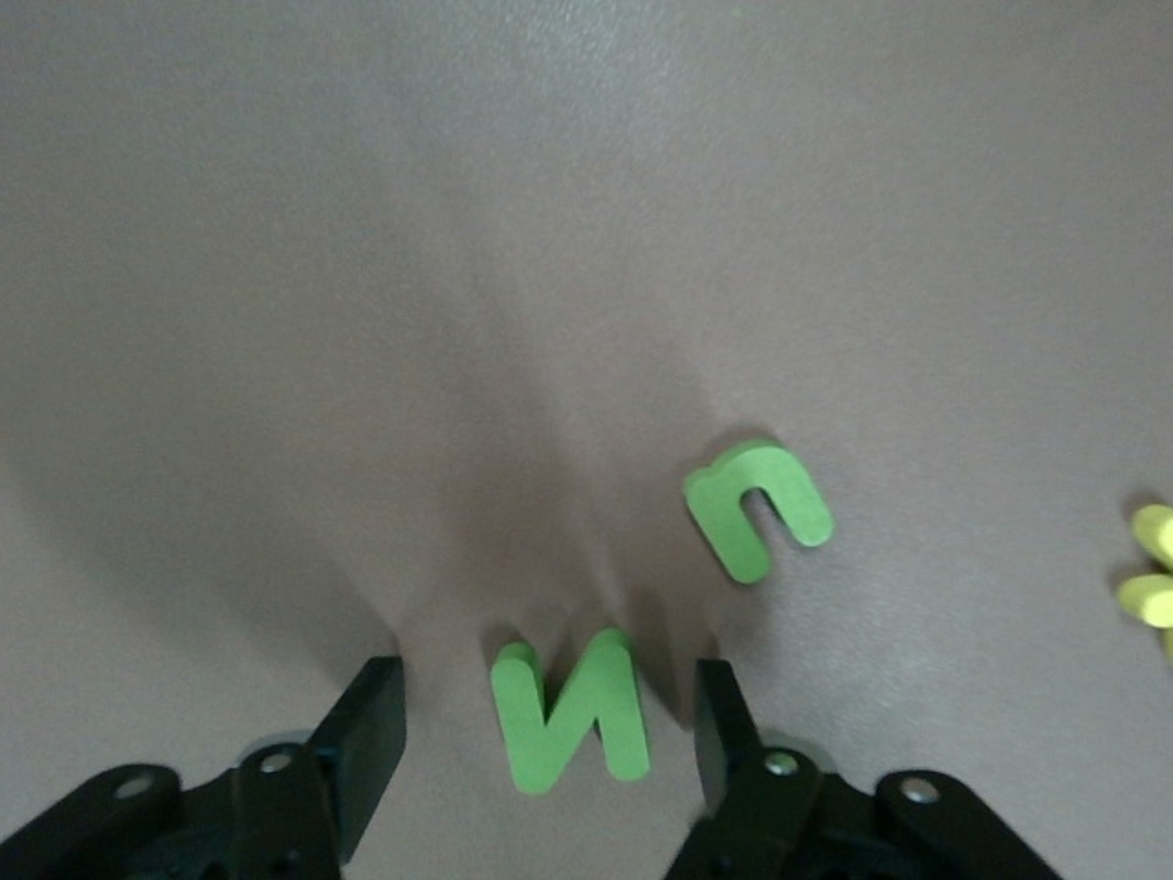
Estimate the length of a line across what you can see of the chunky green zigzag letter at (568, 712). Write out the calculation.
Real size ≈ 2.9 cm
Endpoints: (500, 722), (638, 702)
Size in pixels = √((638 - 500)² + (722 - 702)²) = 139 px
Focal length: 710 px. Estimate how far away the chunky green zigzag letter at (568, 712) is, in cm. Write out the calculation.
Depth = focal length · real size / size in pixels = 710 · 2.9 / 139 = 14.8 cm
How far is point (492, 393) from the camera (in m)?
0.14
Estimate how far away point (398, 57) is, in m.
0.13
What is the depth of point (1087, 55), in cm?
13.0
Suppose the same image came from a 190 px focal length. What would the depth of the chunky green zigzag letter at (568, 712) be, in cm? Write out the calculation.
Depth = focal length · real size / size in pixels = 190 · 2.9 / 139 = 4.0 cm
